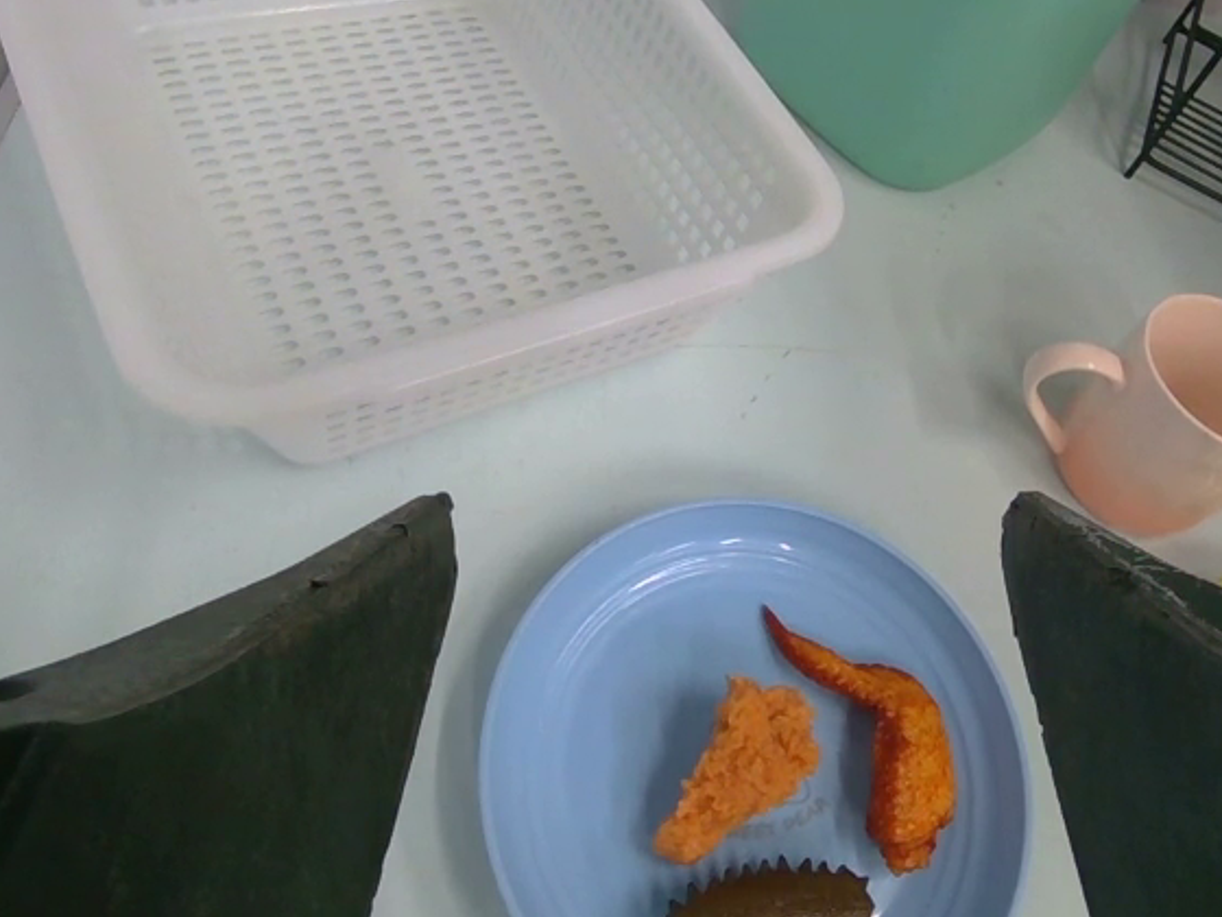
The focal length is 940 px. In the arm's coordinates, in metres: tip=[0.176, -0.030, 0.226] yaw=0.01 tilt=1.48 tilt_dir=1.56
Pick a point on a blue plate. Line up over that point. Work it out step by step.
Blue plate: pixel (638, 632)
Going straight down, the gripper lands at: (591, 805)
Error right in the image ≈ 0.013 m
Error up in the image ≈ 0.064 m
Image right, in the arm's axes = (cos(yaw), sin(yaw)) = (cos(0.01), sin(0.01)) = (1.000, 0.010)
Image up, in the arm's axes = (-sin(yaw), cos(yaw)) = (-0.010, 1.000)
Move = error right * image right + error up * image up = 0.013 * (1.000, 0.010) + 0.064 * (-0.010, 1.000) = (0.012, 0.064) m
New position = tip + move = (0.176, -0.030) + (0.012, 0.064) = (0.188, 0.034) m
Length of the move = sqrt(0.012^2 + 0.064^2) = 0.065 m
Lined up already (within 0.02 m)? 0.065 >= 0.02, so no
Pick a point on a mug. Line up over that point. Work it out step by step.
Mug: pixel (1177, 435)
Going straight down, the gripper lands at: (591, 805)
Error right in the image ≈ 0.224 m
Error up in the image ≈ 0.142 m
Image right, in the arm's axes = (cos(yaw), sin(yaw)) = (cos(0.01), sin(0.01)) = (1.000, 0.010)
Image up, in the arm's axes = (-sin(yaw), cos(yaw)) = (-0.010, 1.000)
Move = error right * image right + error up * image up = 0.224 * (1.000, 0.010) + 0.142 * (-0.010, 1.000) = (0.223, 0.144) m
New position = tip + move = (0.176, -0.030) + (0.223, 0.144) = (0.399, 0.114) m
Length of the move = sqrt(0.223^2 + 0.144^2) = 0.265 m
Lined up already (within 0.02 m)? 0.265 >= 0.02, so no
